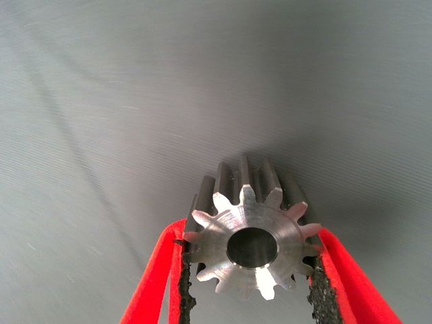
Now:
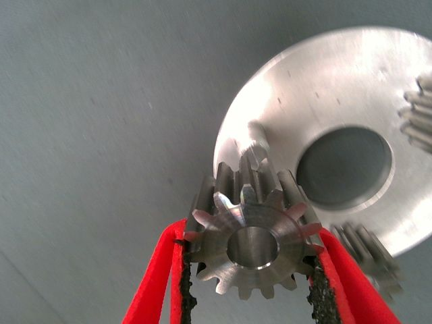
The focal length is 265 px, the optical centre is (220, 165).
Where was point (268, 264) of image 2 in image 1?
moved
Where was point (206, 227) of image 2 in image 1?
moved
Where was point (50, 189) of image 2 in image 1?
[234, 143]
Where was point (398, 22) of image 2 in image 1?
out of view
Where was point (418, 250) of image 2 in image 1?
out of view
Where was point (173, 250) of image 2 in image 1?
on the gripper
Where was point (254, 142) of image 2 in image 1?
moved
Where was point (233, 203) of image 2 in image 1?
moved
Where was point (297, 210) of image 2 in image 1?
on the gripper
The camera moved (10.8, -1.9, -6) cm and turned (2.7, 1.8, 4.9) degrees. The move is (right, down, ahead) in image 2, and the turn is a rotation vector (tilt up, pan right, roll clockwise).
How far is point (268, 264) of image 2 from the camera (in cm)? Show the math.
Same point in image 1: it moved, so can't triangulate
Depth by eye ≈ 7.9 cm
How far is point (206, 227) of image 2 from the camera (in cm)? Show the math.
Same point in image 1: it moved, so can't triangulate
Depth by eye ≈ 7.6 cm
